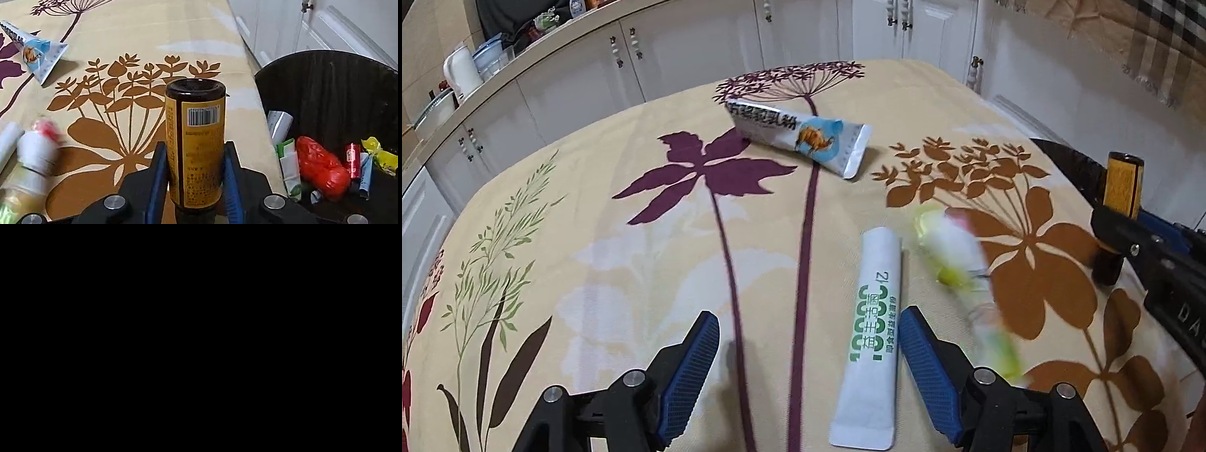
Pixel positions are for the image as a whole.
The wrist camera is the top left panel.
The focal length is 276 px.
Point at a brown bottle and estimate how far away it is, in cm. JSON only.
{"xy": [195, 134], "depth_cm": 9.9}
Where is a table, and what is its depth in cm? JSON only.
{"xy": [150, 8], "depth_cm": 30.1}
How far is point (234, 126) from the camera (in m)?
0.174
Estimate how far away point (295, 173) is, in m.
0.311
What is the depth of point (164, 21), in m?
0.277
